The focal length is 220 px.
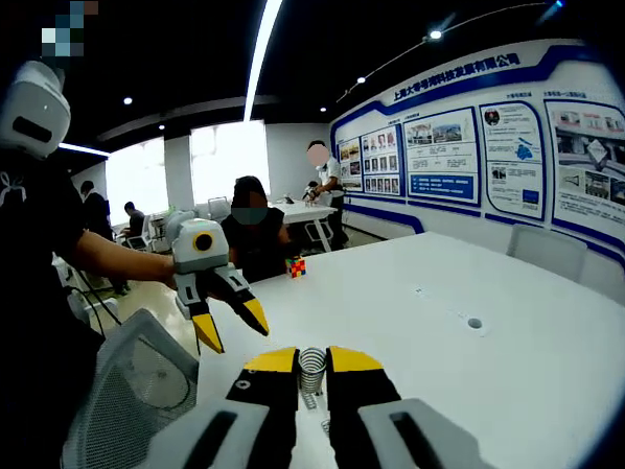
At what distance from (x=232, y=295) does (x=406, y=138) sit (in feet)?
10.109

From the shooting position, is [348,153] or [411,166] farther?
[348,153]

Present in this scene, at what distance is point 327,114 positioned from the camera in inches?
180.34

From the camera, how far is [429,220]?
2565mm

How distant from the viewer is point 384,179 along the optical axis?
3.319 meters

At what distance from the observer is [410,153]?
262.9 cm

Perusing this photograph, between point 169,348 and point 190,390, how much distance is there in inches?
3.62

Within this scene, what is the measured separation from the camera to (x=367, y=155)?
3618 millimetres

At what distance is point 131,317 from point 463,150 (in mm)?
2678

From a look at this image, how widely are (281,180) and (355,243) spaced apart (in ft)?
7.347

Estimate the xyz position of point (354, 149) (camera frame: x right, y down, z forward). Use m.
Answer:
(0.808, -1.637, 3.988)

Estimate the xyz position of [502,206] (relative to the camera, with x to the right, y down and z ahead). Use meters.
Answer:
(1.799, -0.298, 1.514)

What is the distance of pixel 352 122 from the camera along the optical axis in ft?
12.592

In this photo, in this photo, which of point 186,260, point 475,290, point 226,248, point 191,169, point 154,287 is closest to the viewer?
point 186,260

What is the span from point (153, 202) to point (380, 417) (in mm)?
5310

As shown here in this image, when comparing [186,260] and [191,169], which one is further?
[191,169]

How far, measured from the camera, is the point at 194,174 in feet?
13.705

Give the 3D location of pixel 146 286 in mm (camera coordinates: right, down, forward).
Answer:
(-2487, 746, 2561)

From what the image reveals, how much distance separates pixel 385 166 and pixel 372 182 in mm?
455

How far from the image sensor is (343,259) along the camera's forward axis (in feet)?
2.902

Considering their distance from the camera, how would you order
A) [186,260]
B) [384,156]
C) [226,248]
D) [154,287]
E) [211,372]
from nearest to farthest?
1. [186,260]
2. [226,248]
3. [211,372]
4. [154,287]
5. [384,156]

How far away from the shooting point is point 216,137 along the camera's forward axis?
13.689 feet

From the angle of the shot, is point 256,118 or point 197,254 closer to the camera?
point 197,254
